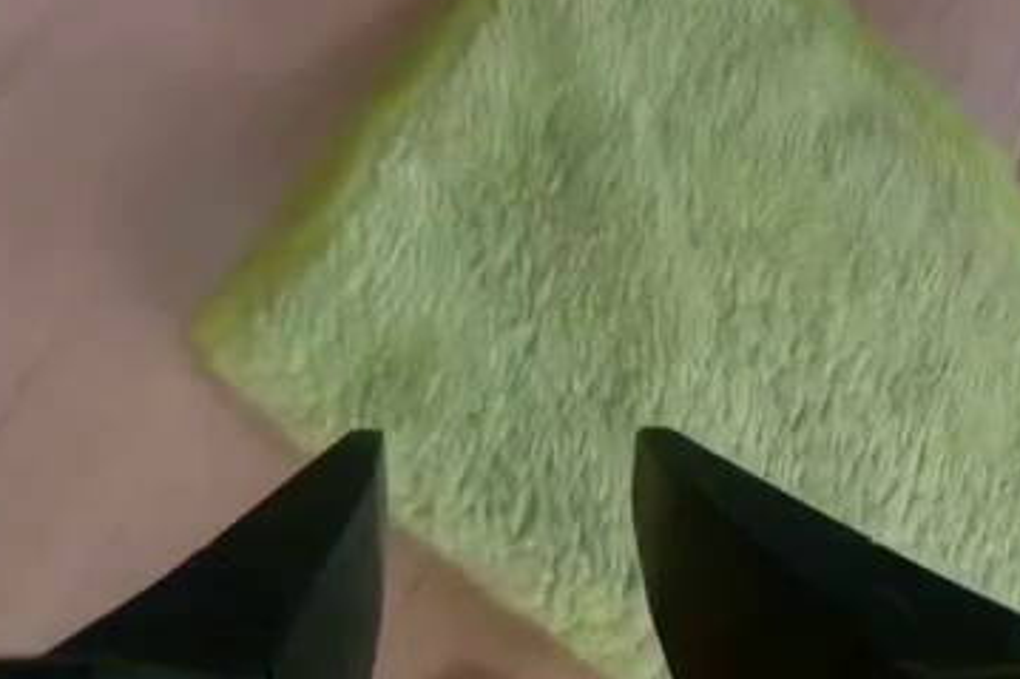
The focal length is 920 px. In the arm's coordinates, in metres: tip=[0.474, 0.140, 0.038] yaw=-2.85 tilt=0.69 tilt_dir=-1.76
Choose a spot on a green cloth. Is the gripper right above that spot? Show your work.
Green cloth: at (660, 217)
Where the gripper would land: (378, 486)
Error right in the picture ≈ 0.058 m
Error up in the picture ≈ 0.055 m
Picture right, in the arm's axes = (cos(yaw), sin(yaw)) = (cos(-2.85), sin(-2.85)) = (-0.958, -0.287)
Picture up, in the arm's axes = (-sin(yaw), cos(yaw)) = (0.287, -0.958)
Move = error right * picture right + error up * picture up = 0.058 * (-0.958, -0.287) + 0.055 * (0.287, -0.958) = (-0.040, -0.069) m
Goal = tip + move = (0.474, 0.140) + (-0.040, -0.069) = (0.434, 0.071) m
Distance to move = sqrt((-0.040)^2 + (-0.069)^2) = 0.080 m
Lined up (within 0.02 m)? 0.080 >= 0.02, so no
